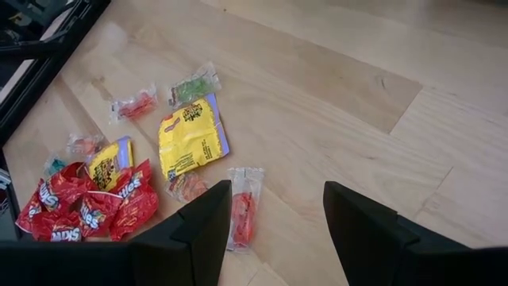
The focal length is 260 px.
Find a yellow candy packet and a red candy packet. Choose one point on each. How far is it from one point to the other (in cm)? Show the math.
Yellow candy packet: pixel (193, 143), depth: about 26.7 cm
Red candy packet: pixel (101, 202), depth: about 28.2 cm
Difference across the image: about 12.5 cm
Depth difference = 28.2 - 26.7 = 1.5 cm
Straight-line distance = sqrt(difference across the image^2 + depth difference^2) = sqrt(12.5^2 + 1.5^2) = 12.6 cm
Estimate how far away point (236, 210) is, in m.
0.233
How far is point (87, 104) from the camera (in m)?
0.410
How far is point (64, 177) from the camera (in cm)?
32.1
